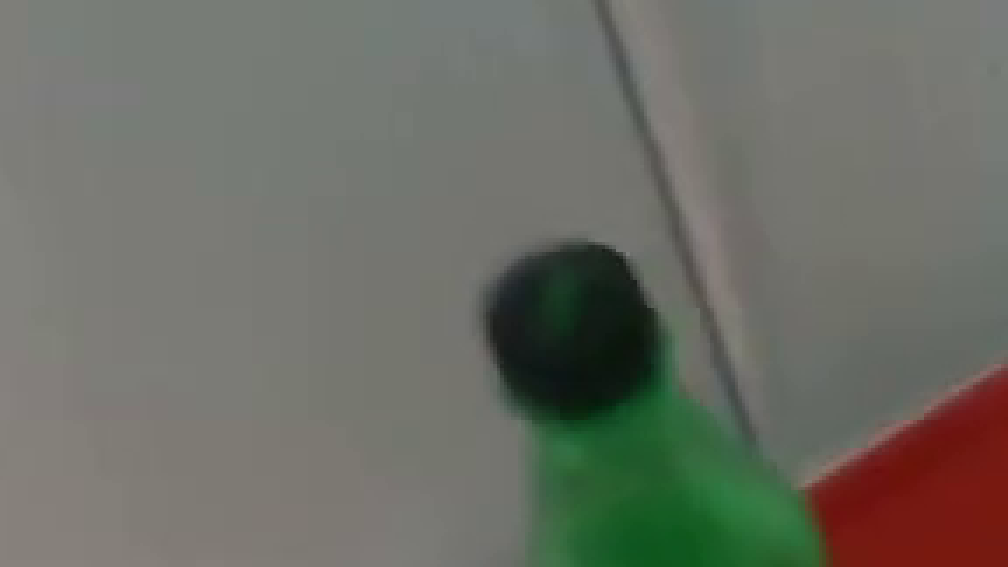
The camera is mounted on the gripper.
Prompt: How wide do my fingers need to spread to hold the black cap? Use millimeters. Roughly is fine. Use a full sentence.
Response: The black cap measures 28 mm across.

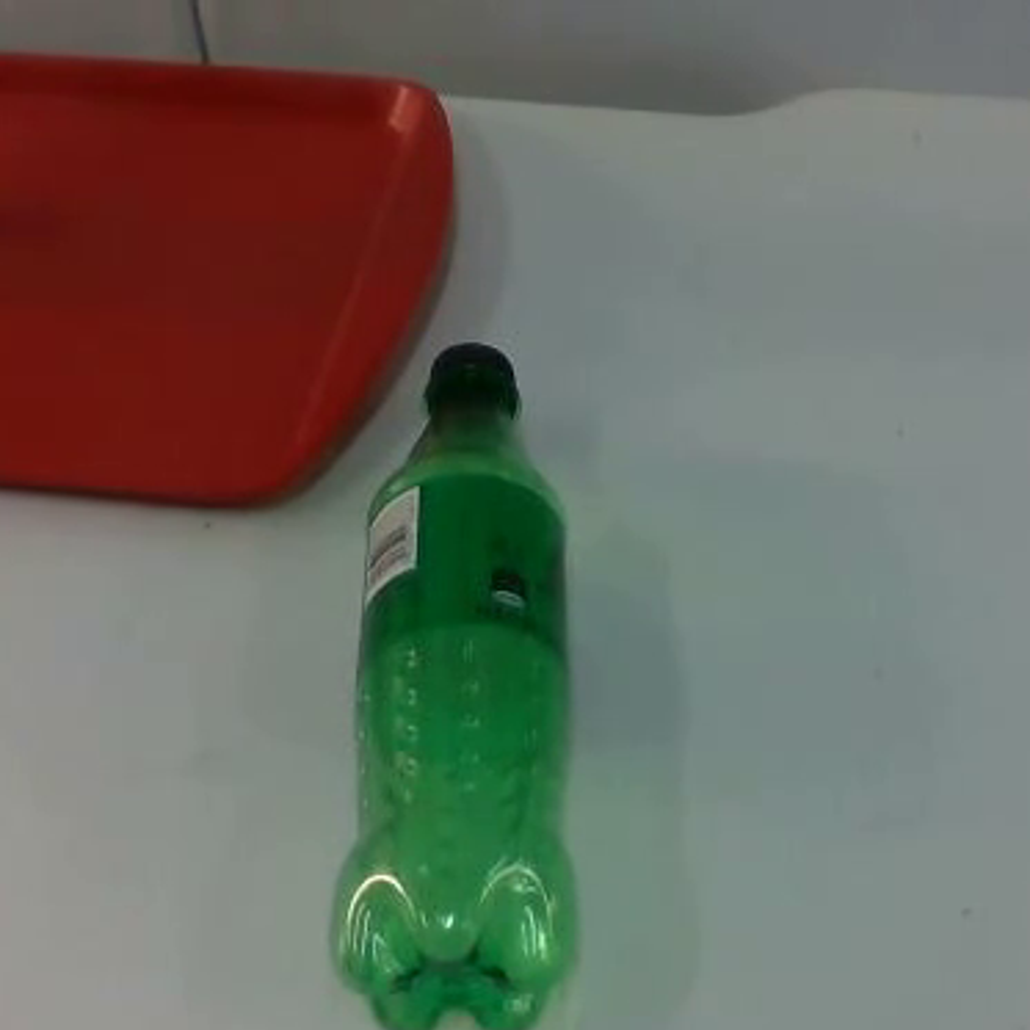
Prompt: How wide do my fingers need to spread to hold the bottle located at column 454, row 909? Use millimeters. Roughly is fine. Use a full sentence.
Response: The bottle located at column 454, row 909 measures 57 mm across.

